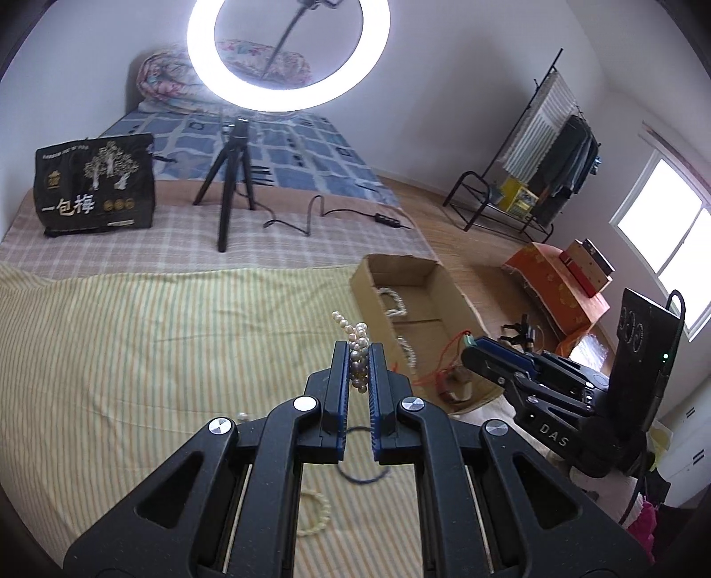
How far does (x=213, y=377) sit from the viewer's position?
0.804 feet

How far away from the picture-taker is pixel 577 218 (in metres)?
2.205

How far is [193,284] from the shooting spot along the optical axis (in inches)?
12.19

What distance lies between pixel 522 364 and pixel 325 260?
0.349 meters

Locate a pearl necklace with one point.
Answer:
(354, 331)

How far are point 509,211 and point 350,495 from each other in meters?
2.264

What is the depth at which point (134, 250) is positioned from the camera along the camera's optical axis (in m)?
0.294

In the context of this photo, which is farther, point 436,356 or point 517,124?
point 517,124

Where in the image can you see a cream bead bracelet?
[318, 515]

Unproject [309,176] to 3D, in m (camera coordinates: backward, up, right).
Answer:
(-0.696, 0.282, -0.128)

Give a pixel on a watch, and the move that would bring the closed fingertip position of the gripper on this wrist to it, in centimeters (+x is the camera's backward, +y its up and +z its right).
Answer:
[453,387], offset (-21.9, -11.5, 13.6)

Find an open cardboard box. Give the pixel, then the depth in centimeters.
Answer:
[400, 266], 44.7 centimeters

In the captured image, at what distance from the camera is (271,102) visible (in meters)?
0.296

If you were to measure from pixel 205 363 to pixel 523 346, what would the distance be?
1239mm

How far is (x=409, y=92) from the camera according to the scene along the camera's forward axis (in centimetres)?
142.4

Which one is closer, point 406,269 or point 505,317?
point 406,269

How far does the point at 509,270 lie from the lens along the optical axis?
1.586 meters

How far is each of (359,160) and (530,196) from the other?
170.2 cm

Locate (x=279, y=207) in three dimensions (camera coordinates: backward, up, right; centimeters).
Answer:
(-50.5, 14.2, -15.0)

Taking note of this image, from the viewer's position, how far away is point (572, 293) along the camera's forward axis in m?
1.210
